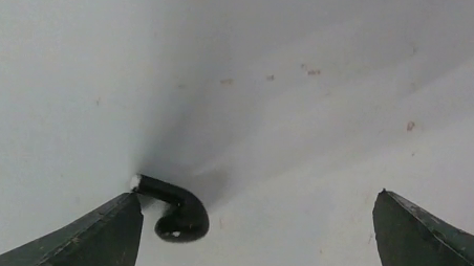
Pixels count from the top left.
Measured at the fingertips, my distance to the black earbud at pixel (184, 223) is 0.030 metres.
